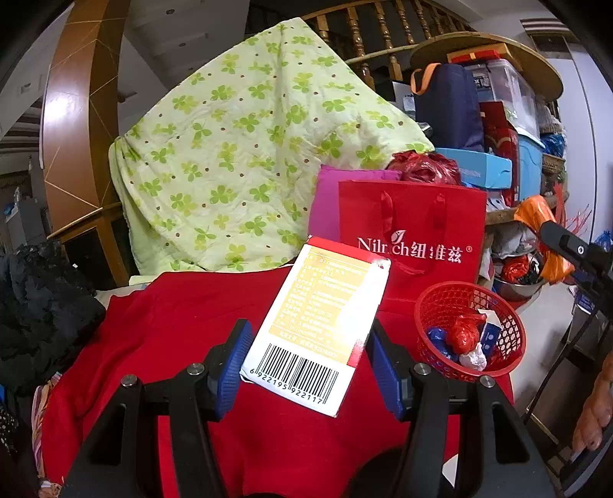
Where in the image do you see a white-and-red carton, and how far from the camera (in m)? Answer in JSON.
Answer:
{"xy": [318, 326], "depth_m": 0.102}

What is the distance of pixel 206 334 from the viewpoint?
615 mm

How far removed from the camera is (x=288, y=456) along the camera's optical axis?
0.951 feet

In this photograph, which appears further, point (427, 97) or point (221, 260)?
point (221, 260)

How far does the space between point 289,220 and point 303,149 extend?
1.209 feet

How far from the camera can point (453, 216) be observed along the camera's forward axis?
44.3cm

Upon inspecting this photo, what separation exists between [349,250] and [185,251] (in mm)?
1042

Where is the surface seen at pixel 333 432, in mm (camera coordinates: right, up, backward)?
(46, -292, -326)

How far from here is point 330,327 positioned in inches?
3.97

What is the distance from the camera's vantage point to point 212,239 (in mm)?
1039

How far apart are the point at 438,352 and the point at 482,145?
0.838m

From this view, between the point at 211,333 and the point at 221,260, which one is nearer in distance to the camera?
the point at 211,333

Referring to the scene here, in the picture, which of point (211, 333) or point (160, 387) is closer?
point (160, 387)

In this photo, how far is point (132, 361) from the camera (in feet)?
1.670

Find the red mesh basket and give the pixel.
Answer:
(510,360)

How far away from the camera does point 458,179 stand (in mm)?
567

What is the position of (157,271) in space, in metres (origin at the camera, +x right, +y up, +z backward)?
(-0.784, -0.048, -1.061)

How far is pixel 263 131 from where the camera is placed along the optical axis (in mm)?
1054

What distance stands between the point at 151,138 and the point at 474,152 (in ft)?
4.686
